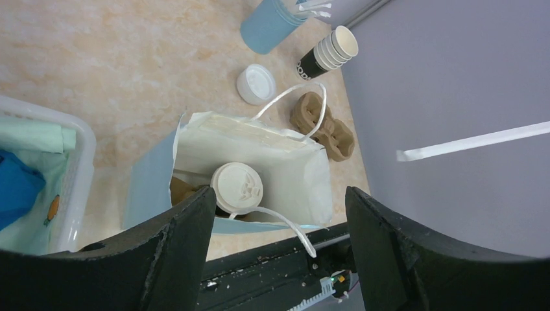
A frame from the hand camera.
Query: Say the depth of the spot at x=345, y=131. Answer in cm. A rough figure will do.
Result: approximately 81 cm
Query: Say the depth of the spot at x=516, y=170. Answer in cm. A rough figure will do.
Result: approximately 70 cm
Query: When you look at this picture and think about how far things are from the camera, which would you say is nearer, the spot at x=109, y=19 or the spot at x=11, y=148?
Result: the spot at x=11, y=148
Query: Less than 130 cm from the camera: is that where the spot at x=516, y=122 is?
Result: yes
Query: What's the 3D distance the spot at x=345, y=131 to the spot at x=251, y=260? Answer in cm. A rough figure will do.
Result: approximately 44 cm
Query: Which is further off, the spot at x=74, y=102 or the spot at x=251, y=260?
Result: the spot at x=251, y=260
